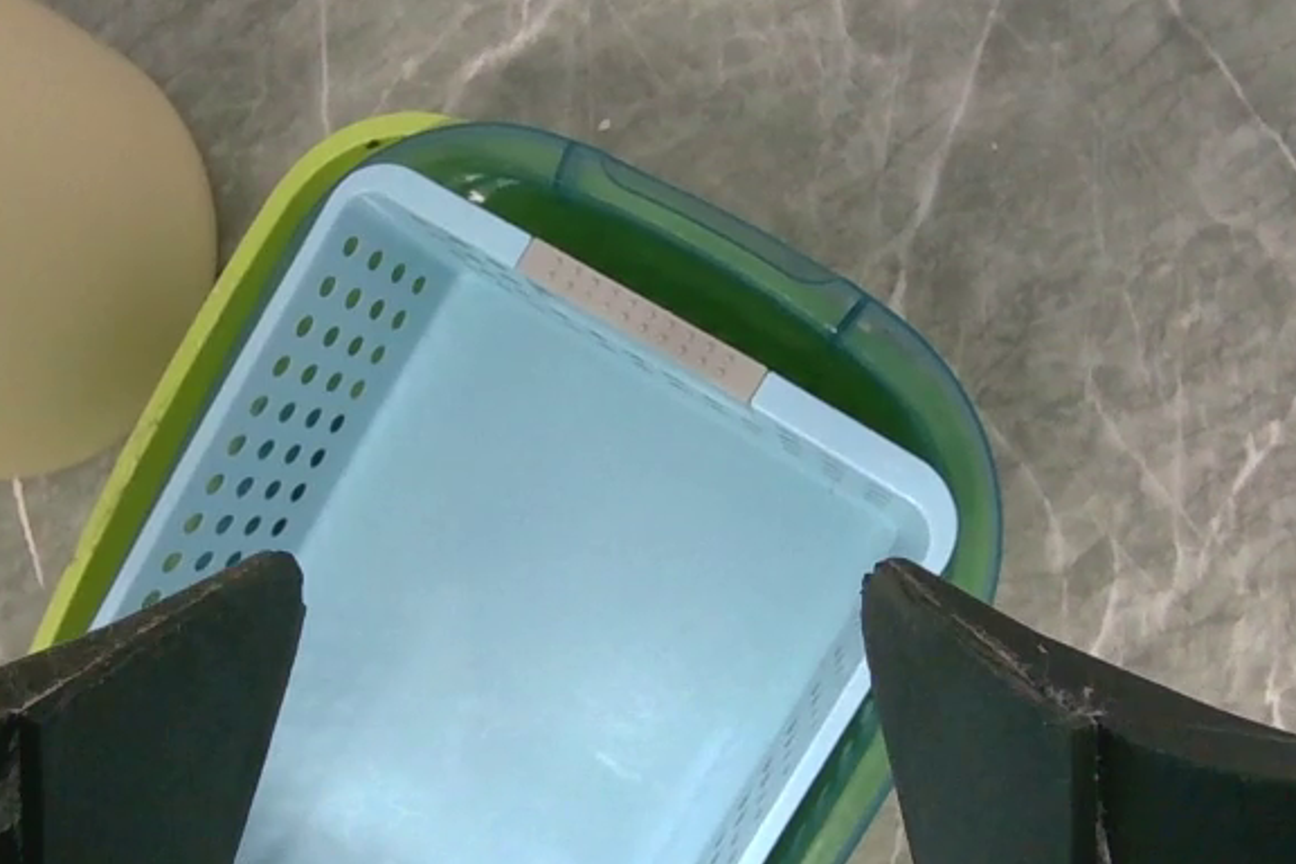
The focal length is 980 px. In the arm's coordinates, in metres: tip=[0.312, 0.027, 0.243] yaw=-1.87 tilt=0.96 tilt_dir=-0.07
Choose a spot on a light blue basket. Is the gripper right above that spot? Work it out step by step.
Light blue basket: at (583, 516)
Spot straight below the gripper: (785, 534)
Gap right in the image ≈ -0.074 m
Gap up in the image ≈ 0.005 m
Image right, in the arm's axes = (cos(yaw), sin(yaw)) = (cos(-1.87), sin(-1.87)) = (-0.295, -0.956)
Image up, in the arm's axes = (-sin(yaw), cos(yaw)) = (0.956, -0.295)
Move = gap right * image right + gap up * image up = -0.074 * (-0.295, -0.956) + 0.005 * (0.956, -0.295) = (0.027, 0.069) m
Goal = tip + move = (0.312, 0.027) + (0.027, 0.069) = (0.339, 0.096) m
Distance to move = sqrt(0.027^2 + 0.069^2) = 0.074 m
Lined up (within 0.02 m)? 0.074 >= 0.02, so no
